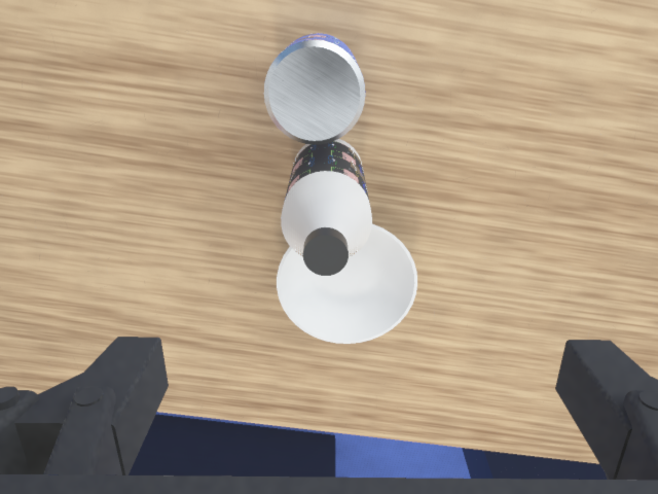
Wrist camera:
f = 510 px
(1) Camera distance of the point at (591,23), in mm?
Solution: It's about 449 mm away.
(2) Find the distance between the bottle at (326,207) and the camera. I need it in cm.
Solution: It's roughly 35.7 cm from the lens.
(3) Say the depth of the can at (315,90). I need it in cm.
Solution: Maybe 36.8 cm.
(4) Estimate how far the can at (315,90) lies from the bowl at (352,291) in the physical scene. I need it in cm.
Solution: About 25.4 cm.
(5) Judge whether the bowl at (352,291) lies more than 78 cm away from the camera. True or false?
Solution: False
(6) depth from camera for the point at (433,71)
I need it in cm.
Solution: The depth is 46.6 cm.
